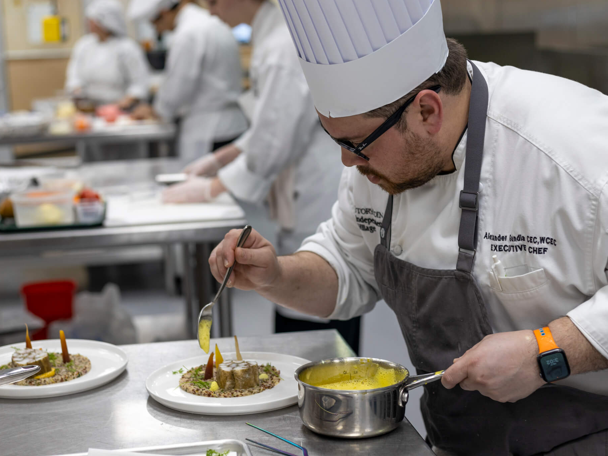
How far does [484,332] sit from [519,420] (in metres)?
0.16

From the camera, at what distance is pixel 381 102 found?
1234 millimetres

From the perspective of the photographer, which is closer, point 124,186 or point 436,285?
point 436,285

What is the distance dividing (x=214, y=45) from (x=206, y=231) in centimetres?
243

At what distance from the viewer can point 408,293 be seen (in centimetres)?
138

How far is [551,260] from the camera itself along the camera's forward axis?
126 cm

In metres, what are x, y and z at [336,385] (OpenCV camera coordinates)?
(0.05, 0.26, 1.27)

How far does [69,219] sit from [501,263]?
1659 millimetres

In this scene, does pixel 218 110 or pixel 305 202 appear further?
pixel 218 110

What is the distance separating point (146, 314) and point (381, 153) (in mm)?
3357

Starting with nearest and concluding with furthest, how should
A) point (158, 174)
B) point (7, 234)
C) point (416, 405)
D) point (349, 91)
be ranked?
point (349, 91), point (7, 234), point (416, 405), point (158, 174)

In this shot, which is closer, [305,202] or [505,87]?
[505,87]

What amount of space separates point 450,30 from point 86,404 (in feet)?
11.9

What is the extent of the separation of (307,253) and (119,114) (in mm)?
4575

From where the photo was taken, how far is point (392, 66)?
4.01 ft

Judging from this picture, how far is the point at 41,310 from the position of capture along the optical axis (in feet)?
10.5

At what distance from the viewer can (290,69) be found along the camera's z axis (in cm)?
272

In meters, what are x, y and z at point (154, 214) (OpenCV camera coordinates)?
(-0.53, -0.05, 2.70)

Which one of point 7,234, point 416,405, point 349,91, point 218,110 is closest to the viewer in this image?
point 349,91

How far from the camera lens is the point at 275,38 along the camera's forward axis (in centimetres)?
277

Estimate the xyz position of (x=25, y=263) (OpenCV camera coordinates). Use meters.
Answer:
(-1.72, 0.22, 4.67)

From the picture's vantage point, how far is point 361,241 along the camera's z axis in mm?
1606

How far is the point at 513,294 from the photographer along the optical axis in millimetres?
1279
